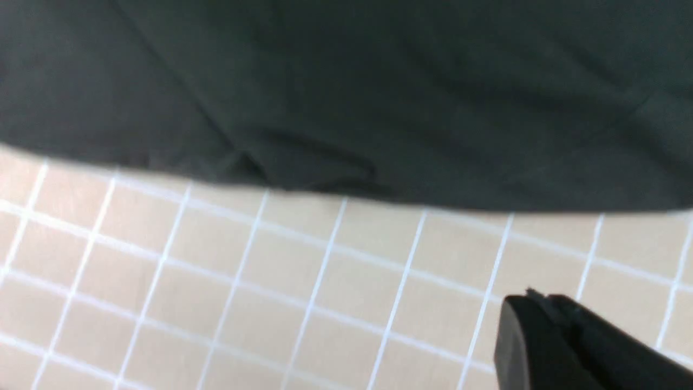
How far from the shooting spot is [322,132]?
11.59 inches

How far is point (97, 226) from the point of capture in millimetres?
303

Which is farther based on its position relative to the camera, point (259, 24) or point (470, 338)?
point (259, 24)

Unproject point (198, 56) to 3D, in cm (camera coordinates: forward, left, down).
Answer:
(30.8, 9.8, -9.2)

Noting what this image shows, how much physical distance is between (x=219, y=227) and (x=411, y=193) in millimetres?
116

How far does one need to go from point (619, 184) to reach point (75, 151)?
325 millimetres

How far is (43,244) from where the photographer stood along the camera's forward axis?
305 mm

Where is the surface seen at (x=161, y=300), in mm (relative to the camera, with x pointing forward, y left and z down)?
(295, 116, 57)

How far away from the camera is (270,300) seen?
0.946 feet

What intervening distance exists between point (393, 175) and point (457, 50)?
8.4 centimetres

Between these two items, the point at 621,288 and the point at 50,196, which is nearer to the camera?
the point at 621,288

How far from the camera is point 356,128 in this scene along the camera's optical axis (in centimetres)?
29.3

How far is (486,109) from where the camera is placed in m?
0.287

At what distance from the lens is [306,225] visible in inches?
11.46

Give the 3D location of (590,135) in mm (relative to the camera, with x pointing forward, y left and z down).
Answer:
(279, -133, -39)

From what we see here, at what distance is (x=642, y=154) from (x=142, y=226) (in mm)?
294

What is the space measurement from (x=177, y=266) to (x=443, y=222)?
6.31 inches

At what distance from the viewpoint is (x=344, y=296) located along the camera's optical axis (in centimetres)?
28.5

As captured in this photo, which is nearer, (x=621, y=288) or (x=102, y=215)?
(x=621, y=288)

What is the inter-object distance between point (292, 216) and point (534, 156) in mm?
144

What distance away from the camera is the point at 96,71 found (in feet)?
1.029
